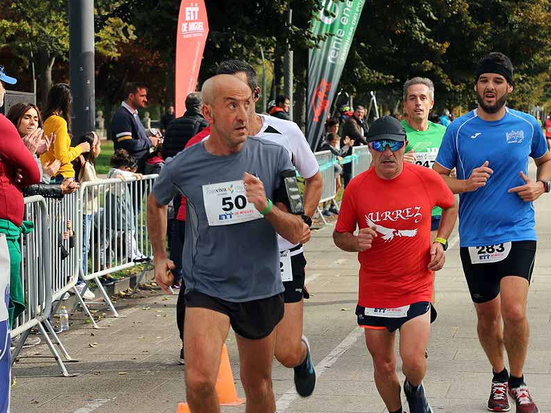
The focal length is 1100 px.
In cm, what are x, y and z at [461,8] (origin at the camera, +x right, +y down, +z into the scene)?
(603, -641, 3557)

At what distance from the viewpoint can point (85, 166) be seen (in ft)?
36.3

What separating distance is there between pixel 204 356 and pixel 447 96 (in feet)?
118

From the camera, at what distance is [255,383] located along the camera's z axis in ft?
17.1

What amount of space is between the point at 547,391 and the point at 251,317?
3.01m

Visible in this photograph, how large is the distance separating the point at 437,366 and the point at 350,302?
127 inches

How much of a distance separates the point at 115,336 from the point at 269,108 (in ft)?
34.0

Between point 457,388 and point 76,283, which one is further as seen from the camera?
point 76,283

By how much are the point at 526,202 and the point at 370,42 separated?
25.5m

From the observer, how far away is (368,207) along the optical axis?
605 cm

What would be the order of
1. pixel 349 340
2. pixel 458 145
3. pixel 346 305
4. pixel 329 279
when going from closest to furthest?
pixel 458 145 < pixel 349 340 < pixel 346 305 < pixel 329 279

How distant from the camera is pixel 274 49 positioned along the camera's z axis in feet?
67.6

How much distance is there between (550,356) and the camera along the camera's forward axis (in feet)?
27.7

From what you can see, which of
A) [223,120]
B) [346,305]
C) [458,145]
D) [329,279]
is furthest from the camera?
[329,279]

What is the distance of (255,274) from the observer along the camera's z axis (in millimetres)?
5123

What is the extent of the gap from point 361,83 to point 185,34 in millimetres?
18312

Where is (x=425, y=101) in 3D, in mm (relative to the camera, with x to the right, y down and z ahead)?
(1139, -800, 8340)

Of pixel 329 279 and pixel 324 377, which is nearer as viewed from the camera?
pixel 324 377

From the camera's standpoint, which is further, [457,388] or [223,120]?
[457,388]

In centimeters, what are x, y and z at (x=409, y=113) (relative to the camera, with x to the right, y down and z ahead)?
(104, -72, 852)

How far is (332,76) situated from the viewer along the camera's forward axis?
2053 centimetres

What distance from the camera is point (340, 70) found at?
20.6 meters

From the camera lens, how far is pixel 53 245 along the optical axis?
911 centimetres
